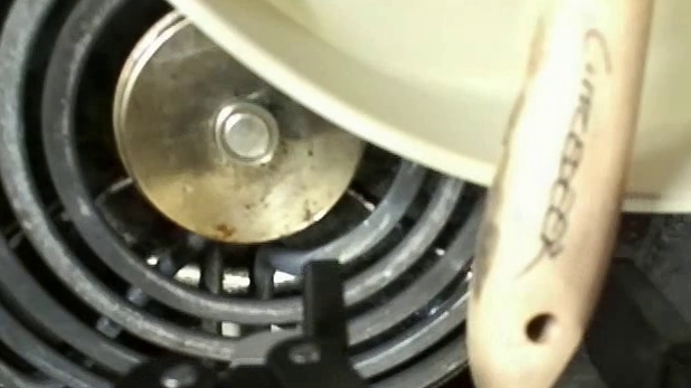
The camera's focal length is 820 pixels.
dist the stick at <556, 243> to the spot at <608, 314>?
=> roughly 1.0 inches
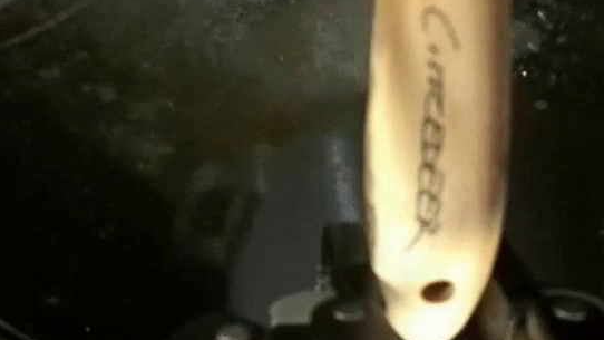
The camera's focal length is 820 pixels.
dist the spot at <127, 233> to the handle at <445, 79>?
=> roughly 8.7 inches
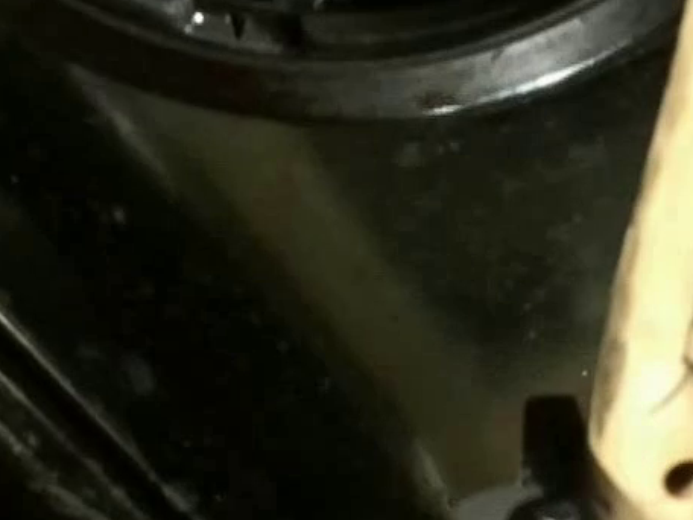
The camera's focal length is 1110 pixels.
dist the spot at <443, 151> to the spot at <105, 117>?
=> roughly 2.8 inches
